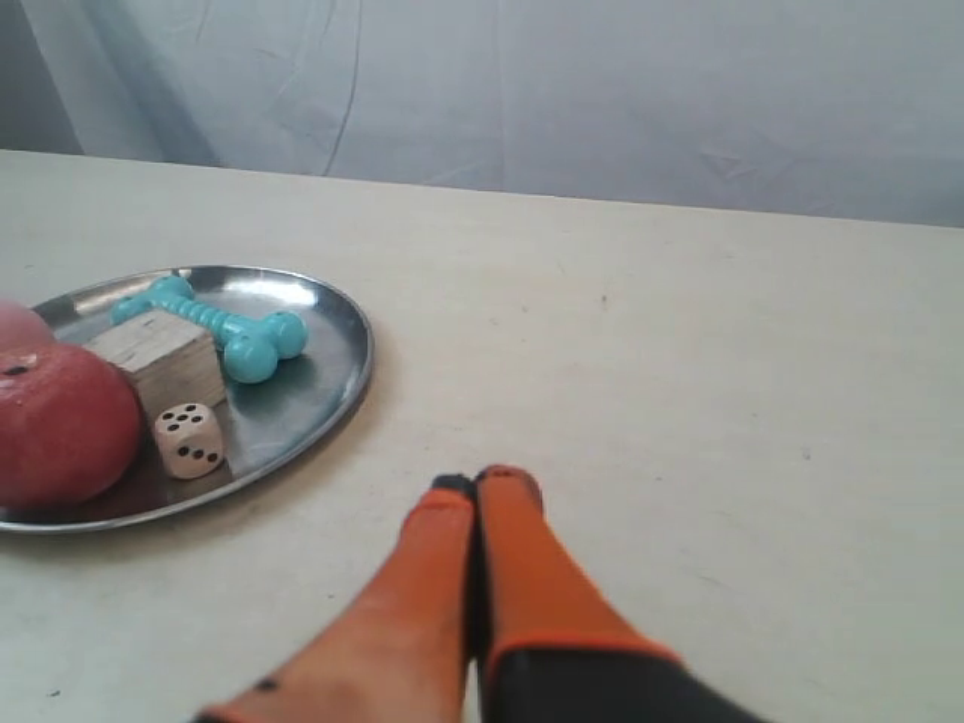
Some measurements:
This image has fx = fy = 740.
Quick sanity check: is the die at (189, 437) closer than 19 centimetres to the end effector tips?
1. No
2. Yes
1
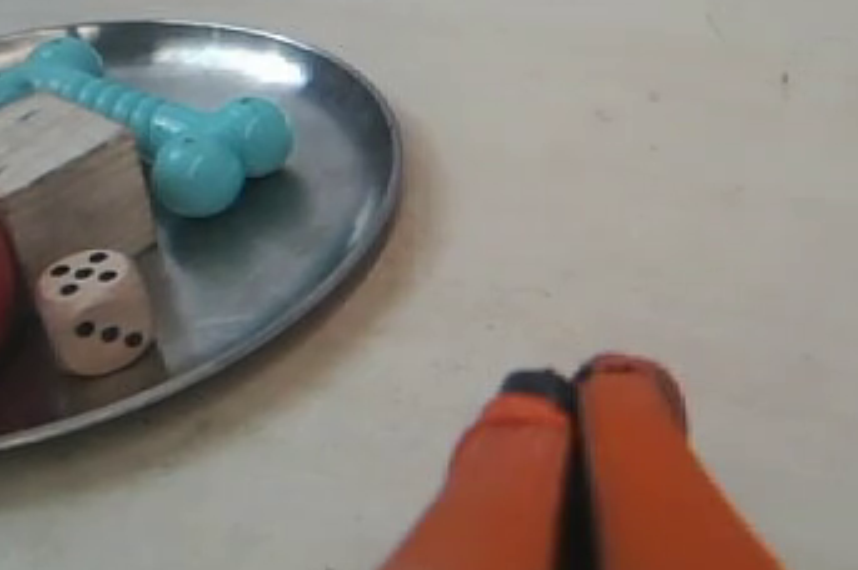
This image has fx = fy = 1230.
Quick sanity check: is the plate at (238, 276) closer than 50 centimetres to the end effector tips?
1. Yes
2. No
1
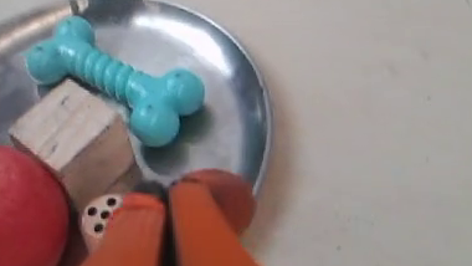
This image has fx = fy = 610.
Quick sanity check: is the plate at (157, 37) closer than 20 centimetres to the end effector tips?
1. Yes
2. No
2
